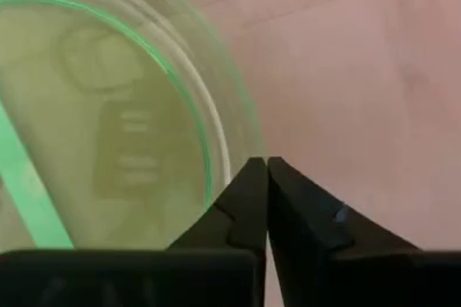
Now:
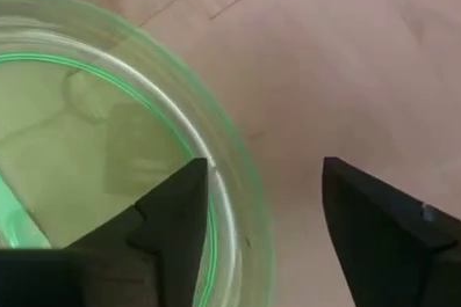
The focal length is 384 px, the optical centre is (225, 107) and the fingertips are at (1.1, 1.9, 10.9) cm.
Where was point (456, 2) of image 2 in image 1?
[441, 71]
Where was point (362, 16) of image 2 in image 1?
[366, 61]
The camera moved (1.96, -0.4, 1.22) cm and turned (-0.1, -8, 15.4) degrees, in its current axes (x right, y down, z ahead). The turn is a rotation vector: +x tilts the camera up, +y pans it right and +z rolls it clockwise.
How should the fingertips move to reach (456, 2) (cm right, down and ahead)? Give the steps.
Same point in image 1: (441, 71)
Lens distortion: small
Corrected for the turn = (441, 71) rotated by (0.1, 8, -15.4) degrees = (498, -2)
Disparity in x = 498 - 456 = 42 px
Pixels from centre = 498 - 225 = 273 px
Depth = (focal length · move right - pixels from centre · move ahead) / disparity = (384 · 1.96 - 273 · 1.22) / 42 = (752.64 - 333.06) / 42 = 419.58 / 42 = 10.0 cm
Right of the camera = (x - centre x) · depth / focal length = (456 - 225) · 10.0 / 384 = 6.0 cm
Down from the camera = (y - centre y) · depth / focal length = (2 - 107) · 10.0 / 384 = -2.7 cm
From the fingertips = (right, down, depth) - fingertips = (6.0, -2.7, 10.0) - (1.1, 1.9, 10.9) = (4.9, -4.6, -0.9) cm
If I closed now, would that point be between the fingertips? no
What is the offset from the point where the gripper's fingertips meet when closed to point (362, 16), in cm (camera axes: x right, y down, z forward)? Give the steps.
Same point in image 1: (366, 61)
Lens distortion: small
Corrected for the turn = (366, 61) rotated by (0.1, 8, -15.4) degrees = (411, 12)
Disparity in x = 411 - 362 = 49 px
Pixels from centre = 411 - 225 = 186 px
Depth = (focal length · move right - pixels from centre · move ahead) / disparity = (384 · 1.96 - 186 · 1.22) / 49 = (752.64 - 226.92) / 49 = 525.72 / 49 = 10.7 cm
Right of the camera = (x - centre x) · depth / focal length = (362 - 225) · 10.7 / 384 = 3.8 cm
Down from the camera = (y - centre y) · depth / focal length = (16 - 107) · 10.7 / 384 = -2.5 cm
From the fingertips = (right, down, depth) - fingertips = (3.8, -2.5, 10.7) - (1.1, 1.9, 10.9) = (2.7, -4.4, -0.2) cm
If I closed now, would that point be between the fingertips? no
